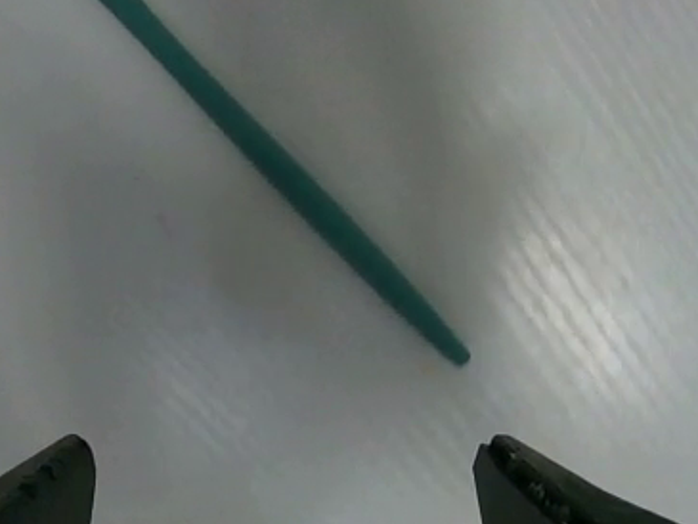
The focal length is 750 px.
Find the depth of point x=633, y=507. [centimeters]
Its depth is about 10.5 cm.
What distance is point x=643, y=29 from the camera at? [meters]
It's 0.179 m away.
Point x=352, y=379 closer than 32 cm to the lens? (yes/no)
yes
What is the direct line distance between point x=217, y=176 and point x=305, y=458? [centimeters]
That's roughly 8.0 cm.
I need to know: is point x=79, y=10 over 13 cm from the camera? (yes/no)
yes
